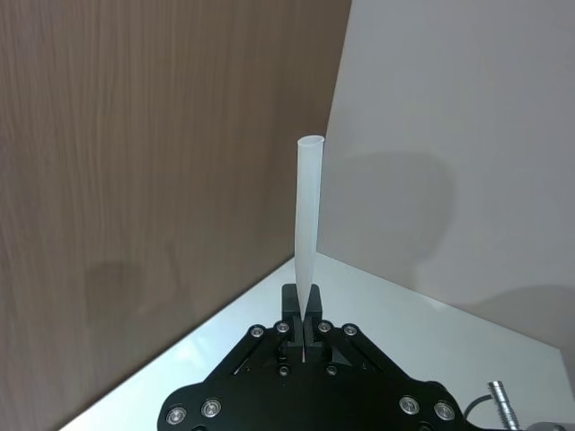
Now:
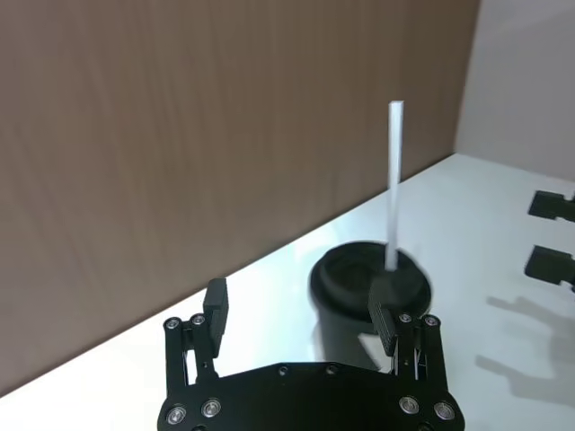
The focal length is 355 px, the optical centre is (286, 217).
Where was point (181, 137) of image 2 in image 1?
[29, 278]
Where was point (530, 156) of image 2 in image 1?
[372, 254]
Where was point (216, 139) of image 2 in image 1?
[75, 272]
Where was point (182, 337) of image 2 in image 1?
on the gripper
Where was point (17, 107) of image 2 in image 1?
out of view
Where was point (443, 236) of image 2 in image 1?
hidden
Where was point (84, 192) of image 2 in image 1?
out of view
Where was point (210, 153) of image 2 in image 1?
[65, 288]
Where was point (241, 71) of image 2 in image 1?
[111, 201]
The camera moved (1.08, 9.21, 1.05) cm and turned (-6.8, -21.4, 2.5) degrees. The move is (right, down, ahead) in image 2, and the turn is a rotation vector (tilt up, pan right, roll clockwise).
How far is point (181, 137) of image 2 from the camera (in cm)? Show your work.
Match in image 1: (29, 278)
Lens distortion: small
Without the rotation = (29, 278) rotated by (6.8, 21.4, -2.5) degrees = (198, 235)
Parallax in y = 235 − 137 = 98 px
Pixels from centre = 235 − 217 = 18 px
Depth = (focal length × move down − pixels from centre × move ahead) / parallax = (355 × 9.21 − 18 × 1.05) / 98 = (3269.55 − 18.9) / 98 = 3250.65 / 98 = 33.2 cm
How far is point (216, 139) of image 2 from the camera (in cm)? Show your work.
Match in image 1: (75, 272)
Lens distortion: small
Without the rotation = (75, 272) rotated by (6.8, 21.4, -2.5) degrees = (230, 230)
Parallax in y = 230 − 139 = 91 px
Pixels from centre = 230 − 217 = 13 px
Depth = (focal length × move down − pixels from centre × move ahead) / parallax = (355 × 9.21 − 13 × 1.05) / 91 = (3269.55 − 13.65) / 91 = 3255.9 / 91 = 35.8 cm
